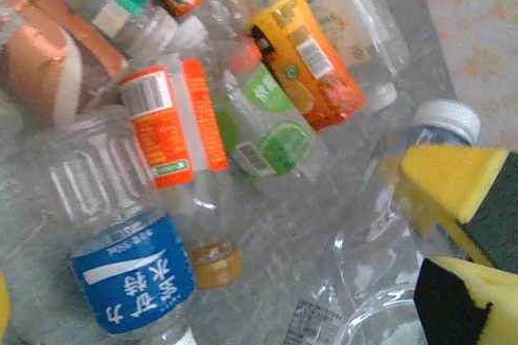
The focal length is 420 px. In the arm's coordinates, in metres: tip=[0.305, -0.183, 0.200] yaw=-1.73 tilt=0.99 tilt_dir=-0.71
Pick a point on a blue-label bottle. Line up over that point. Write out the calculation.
Blue-label bottle: at (130, 277)
Where the gripper would land: (9, 275)
Offset right in the image ≈ 0.046 m
Offset up in the image ≈ -0.001 m
Image right, in the arm's axes = (cos(yaw), sin(yaw)) = (cos(-1.73), sin(-1.73)) = (-0.159, -0.987)
Image up, in the arm's axes = (-sin(yaw), cos(yaw)) = (0.987, -0.159)
Move = offset right × image right + offset up × image up = 0.046 × (-0.159, -0.987) + (-0.001) × (0.987, -0.159) = (-0.008, -0.045) m
Goal = tip + move = (0.305, -0.183) + (-0.008, -0.045) = (0.297, -0.228) m
Distance to move = √((-0.008)² + (-0.045)²) = 0.046 m
Lined up before moving (within 0.02 m)? 0.046 ≥ 0.02, so no
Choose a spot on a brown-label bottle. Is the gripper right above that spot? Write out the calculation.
Brown-label bottle: at (9, 29)
Where the gripper would land: (9, 275)
Offset right in the image ≈ -0.029 m
Offset up in the image ≈ 0.123 m
Image right, in the arm's axes = (cos(yaw), sin(yaw)) = (cos(-1.73), sin(-1.73)) = (-0.159, -0.987)
Image up, in the arm's axes = (-sin(yaw), cos(yaw)) = (0.987, -0.159)
Move = offset right × image right + offset up × image up = -0.029 × (-0.159, -0.987) + 0.123 × (0.987, -0.159) = (0.126, 0.009) m
Goal = tip + move = (0.305, -0.183) + (0.126, 0.009) = (0.431, -0.174) m
Distance to move = √(0.126² + 0.009²) = 0.126 m
Lined up (within 0.02 m)? 0.126 ≥ 0.02, so no
